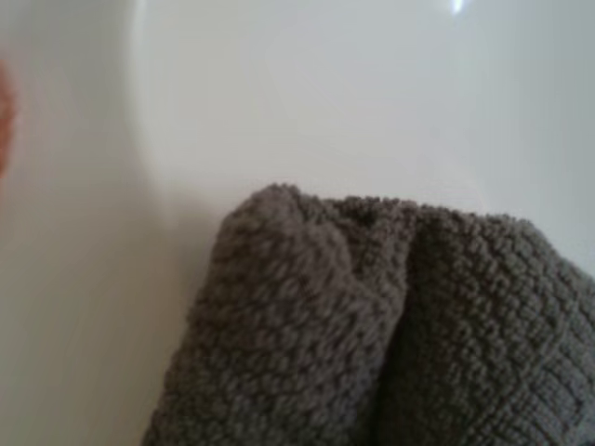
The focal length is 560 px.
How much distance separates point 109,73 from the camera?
0.518 feet

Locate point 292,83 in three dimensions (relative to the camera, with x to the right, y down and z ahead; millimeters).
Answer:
(-4, -47, 182)

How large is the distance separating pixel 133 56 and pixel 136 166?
0.031m

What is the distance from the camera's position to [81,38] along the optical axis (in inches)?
6.09

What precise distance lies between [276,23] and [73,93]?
0.065m

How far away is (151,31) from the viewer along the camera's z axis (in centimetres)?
16.1

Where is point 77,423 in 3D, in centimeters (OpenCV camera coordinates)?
(-6.4, 5.6, 15.9)

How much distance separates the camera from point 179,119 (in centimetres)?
16.6

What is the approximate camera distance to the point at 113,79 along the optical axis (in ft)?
0.520

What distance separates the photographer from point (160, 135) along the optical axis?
0.164 meters

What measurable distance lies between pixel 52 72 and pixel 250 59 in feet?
0.187

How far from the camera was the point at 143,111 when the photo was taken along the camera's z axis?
161 mm

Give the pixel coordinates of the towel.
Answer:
(373, 335)

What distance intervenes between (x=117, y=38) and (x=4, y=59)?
3.0 cm

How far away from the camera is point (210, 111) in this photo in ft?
0.559
